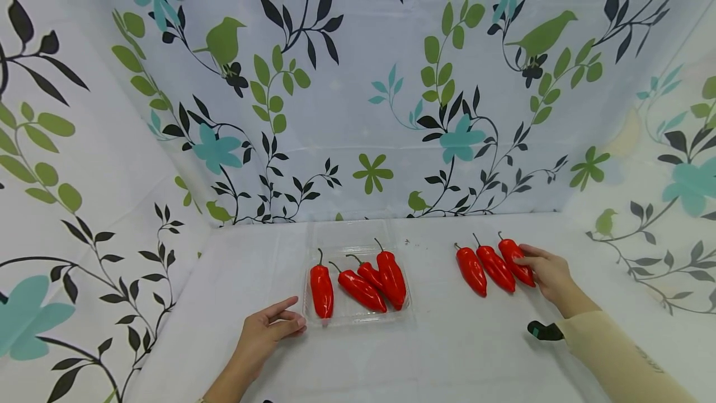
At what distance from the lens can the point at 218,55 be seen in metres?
0.477

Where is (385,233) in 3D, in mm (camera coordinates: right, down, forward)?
(62, 98, 728)

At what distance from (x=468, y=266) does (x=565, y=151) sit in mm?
396

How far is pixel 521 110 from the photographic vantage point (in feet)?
1.897

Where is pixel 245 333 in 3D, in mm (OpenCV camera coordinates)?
(-188, 237, 435)

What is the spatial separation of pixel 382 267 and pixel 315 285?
0.474 ft

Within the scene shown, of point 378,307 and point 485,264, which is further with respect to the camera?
point 485,264

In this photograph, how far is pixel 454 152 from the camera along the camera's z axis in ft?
2.105

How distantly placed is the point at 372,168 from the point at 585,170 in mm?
556

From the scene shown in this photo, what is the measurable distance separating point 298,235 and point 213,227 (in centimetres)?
24.3

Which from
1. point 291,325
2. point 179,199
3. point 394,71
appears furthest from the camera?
point 179,199

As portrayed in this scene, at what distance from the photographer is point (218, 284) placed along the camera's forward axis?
610 millimetres

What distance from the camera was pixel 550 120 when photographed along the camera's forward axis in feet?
1.967

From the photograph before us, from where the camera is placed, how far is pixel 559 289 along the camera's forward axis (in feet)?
1.577

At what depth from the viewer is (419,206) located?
750 millimetres

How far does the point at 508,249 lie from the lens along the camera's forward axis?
612 millimetres

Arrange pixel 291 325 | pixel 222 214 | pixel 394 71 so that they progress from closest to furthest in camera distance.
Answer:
pixel 291 325 → pixel 394 71 → pixel 222 214

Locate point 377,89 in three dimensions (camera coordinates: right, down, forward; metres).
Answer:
(0.029, -0.246, 0.534)

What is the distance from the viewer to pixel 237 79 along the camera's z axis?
0.501 m

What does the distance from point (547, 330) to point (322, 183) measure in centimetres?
56.8

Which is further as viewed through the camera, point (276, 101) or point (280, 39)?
point (276, 101)

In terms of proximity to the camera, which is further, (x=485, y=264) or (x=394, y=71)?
(x=485, y=264)

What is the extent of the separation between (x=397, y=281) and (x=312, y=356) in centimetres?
21.2
